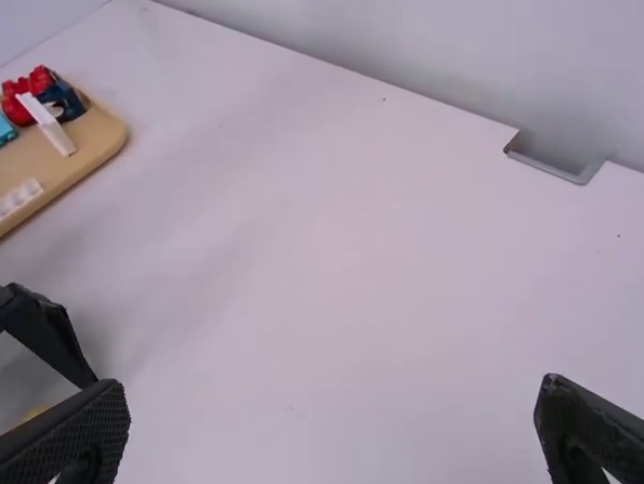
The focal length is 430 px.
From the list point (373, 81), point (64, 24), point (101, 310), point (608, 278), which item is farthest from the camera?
point (64, 24)

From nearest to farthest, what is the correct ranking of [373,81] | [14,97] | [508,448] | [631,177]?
1. [508,448]
2. [631,177]
3. [373,81]
4. [14,97]

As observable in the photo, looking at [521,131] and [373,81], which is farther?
[373,81]

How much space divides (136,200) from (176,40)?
0.295m

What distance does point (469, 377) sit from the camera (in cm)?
23.7

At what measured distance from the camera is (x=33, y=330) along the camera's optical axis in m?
0.254

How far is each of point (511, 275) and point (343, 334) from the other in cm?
11.3

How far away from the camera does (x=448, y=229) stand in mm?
299

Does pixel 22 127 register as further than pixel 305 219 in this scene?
Yes

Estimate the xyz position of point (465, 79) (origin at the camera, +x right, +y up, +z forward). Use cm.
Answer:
(12.7, 14.3, 37.3)

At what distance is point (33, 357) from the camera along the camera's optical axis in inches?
12.42

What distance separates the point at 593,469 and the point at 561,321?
7.31 inches

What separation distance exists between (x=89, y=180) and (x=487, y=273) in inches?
15.22

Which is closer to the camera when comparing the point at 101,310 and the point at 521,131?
the point at 101,310

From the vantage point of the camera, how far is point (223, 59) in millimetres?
515

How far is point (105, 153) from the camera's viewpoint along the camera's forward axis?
1.427 ft

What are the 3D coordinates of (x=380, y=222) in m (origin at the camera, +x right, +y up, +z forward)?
(0.043, 0.014, 0.316)

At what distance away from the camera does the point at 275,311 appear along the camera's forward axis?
0.291 metres

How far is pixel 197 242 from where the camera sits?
0.346 m

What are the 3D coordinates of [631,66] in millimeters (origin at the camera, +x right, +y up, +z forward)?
(200, 113, 270)

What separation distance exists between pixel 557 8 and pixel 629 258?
0.170 meters

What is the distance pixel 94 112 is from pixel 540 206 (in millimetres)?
487

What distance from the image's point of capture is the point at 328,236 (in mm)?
319
